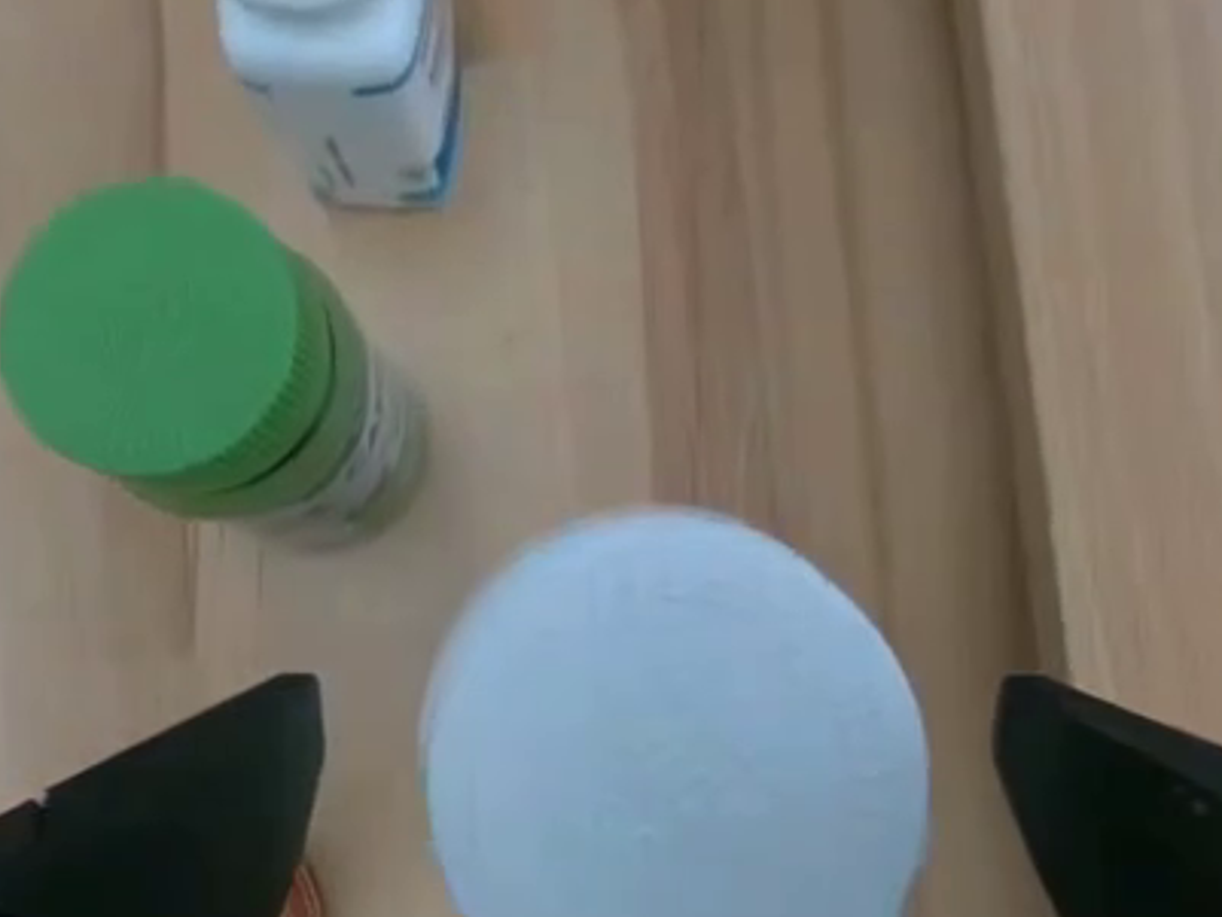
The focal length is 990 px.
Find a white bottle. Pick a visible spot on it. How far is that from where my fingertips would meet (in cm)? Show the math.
Where the fingertips would meet: at (674, 707), depth ≈ 10.9 cm
White bottle: at (336, 50), depth ≈ 17.5 cm
Forward = object depth - fingertip depth = 17.5 - 10.9 = 6.6 cm
Right of the fingertips ≈ -5.4 cm
Down from the fingertips ≈ -10.6 cm
Distance = √(forward² + right² + down²) = √(6.6² + (-5.4)² + (-10.6)²) = 13.6 cm
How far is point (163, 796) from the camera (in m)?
0.07
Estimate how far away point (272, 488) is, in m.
0.16
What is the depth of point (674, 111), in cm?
23.9
